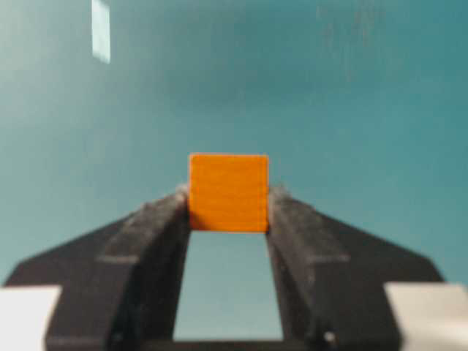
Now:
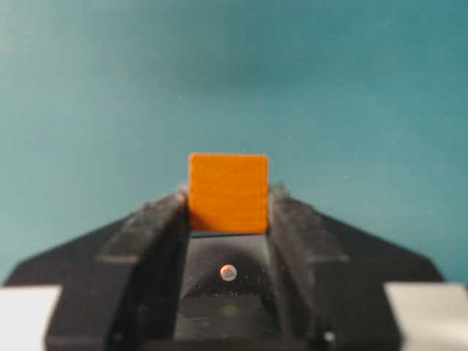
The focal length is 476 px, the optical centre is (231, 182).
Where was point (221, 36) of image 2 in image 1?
hidden
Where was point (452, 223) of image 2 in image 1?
out of view
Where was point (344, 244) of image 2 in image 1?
on the gripper
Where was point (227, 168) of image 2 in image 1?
moved
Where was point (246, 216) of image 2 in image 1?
moved
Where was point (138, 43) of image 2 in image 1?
[136, 193]
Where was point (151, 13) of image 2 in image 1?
[151, 162]
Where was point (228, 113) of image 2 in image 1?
[227, 269]
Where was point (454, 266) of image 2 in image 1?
out of view
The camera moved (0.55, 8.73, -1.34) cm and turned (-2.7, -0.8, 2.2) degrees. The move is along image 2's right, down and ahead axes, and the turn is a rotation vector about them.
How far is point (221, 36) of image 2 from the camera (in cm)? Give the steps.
In image 1: hidden, so can't triangulate
Estimated depth ≈ 31.9 cm
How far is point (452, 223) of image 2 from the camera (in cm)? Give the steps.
In image 1: out of view, so can't triangulate
Estimated depth ≈ 32.3 cm
